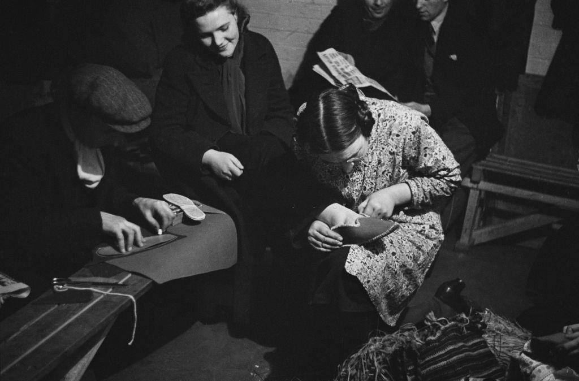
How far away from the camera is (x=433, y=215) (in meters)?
2.49

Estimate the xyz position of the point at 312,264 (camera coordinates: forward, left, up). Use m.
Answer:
(2.40, -0.11, -0.35)

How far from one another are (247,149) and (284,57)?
1.11 m

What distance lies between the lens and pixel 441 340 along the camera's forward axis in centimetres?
232

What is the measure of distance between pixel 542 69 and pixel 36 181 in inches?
118

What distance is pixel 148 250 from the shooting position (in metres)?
2.22

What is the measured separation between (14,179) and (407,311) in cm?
199

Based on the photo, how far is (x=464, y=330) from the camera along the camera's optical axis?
240cm

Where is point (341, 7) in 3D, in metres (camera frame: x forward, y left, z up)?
(3.47, -0.36, 1.25)

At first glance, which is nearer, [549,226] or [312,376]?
[312,376]

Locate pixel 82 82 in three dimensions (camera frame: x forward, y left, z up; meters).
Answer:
(2.03, 0.83, 0.43)

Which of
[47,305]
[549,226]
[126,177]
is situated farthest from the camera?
[549,226]

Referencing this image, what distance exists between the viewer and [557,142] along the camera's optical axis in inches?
130

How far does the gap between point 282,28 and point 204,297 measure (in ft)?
6.31

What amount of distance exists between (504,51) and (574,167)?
2.86 feet

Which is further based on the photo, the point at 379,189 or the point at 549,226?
the point at 549,226

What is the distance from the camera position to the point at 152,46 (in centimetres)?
334

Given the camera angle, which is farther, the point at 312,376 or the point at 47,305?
the point at 312,376

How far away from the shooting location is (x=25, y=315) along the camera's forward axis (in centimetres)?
183

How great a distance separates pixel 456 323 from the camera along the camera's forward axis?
2.43 metres

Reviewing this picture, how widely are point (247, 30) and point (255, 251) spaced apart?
1314 millimetres

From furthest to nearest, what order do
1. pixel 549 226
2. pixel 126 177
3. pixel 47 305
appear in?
1. pixel 549 226
2. pixel 126 177
3. pixel 47 305

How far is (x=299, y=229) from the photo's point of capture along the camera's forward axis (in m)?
2.44
